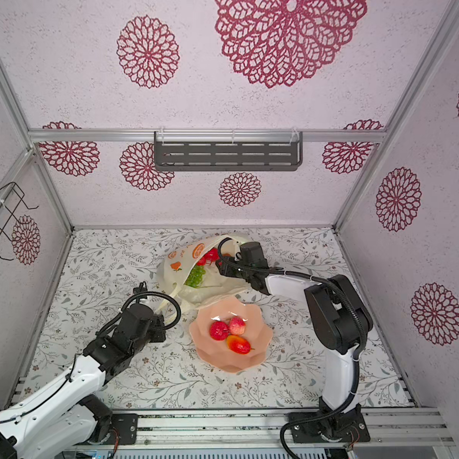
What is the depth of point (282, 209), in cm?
122.0
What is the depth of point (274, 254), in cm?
115.1
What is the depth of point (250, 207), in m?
1.220
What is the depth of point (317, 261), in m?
1.130
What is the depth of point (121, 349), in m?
0.622
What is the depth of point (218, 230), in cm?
122.4
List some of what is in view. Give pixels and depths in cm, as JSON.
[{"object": "red yellow peach", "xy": [238, 326], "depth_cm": 88.5}]
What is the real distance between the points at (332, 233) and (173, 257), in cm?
72.8
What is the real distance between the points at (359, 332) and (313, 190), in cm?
79.4
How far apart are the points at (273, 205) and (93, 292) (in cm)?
80.4
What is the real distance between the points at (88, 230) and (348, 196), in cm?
109.6
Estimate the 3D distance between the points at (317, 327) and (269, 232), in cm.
69.6
